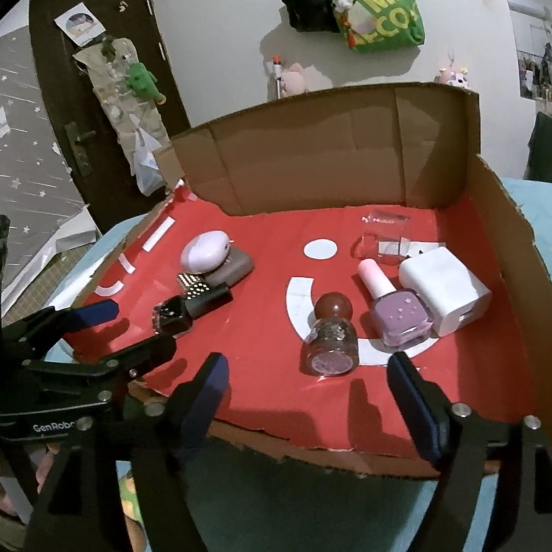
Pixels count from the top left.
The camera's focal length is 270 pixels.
> Turn this picture upside down. Is the glittery bottle at pixel x=331, y=342 then on the right or left of the white block at pixel x=455, y=296?
right
> If the white block at pixel x=455, y=296 is towed to the right on screen, is it being pulled toward the glittery bottle at pixel x=331, y=342?
no
